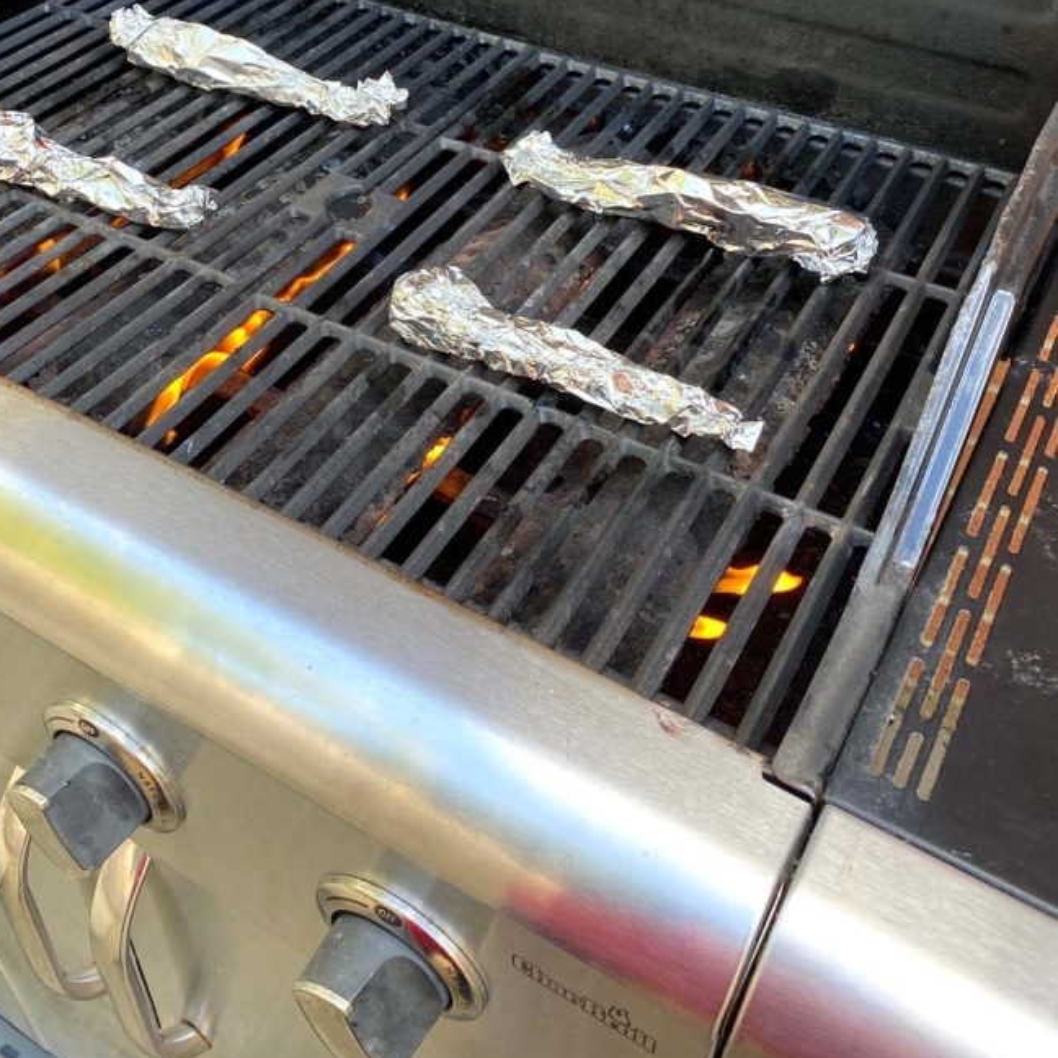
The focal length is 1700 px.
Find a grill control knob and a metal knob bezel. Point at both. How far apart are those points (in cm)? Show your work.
Grill control knob: pixel (369, 996), depth: about 70.3 cm
Metal knob bezel: pixel (410, 934), depth: about 71.1 cm
Gap across the image: about 2.8 cm
Depth gap = 71.1 - 70.3 = 0.8 cm
Total distance = sqrt(gap across the image^2 + depth gap^2) = sqrt(2.8^2 + 0.8^2) = 2.9 cm
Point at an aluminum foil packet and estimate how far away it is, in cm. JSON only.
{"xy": [554, 358], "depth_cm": 86.1}
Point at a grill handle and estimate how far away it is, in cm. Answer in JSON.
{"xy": [26, 910], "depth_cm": 87.2}
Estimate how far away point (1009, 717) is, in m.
0.664
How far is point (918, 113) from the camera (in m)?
1.031
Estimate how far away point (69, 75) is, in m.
1.151
